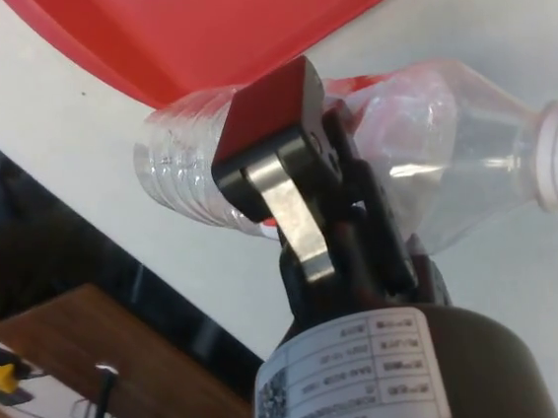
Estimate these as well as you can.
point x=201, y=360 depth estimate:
91.2 cm.
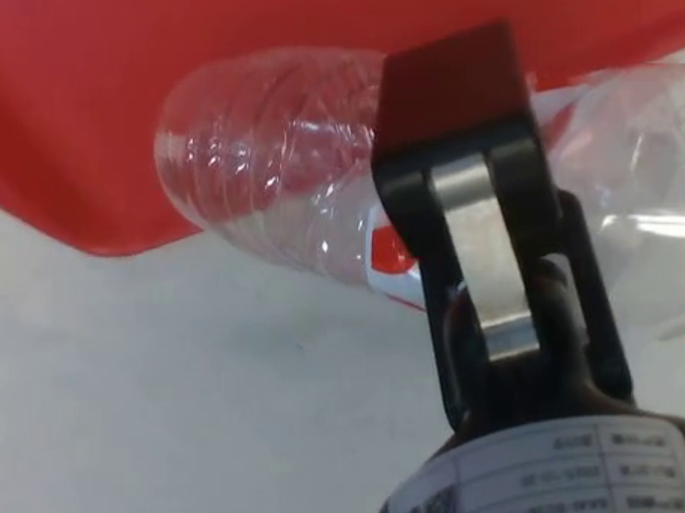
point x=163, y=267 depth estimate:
47.7 cm.
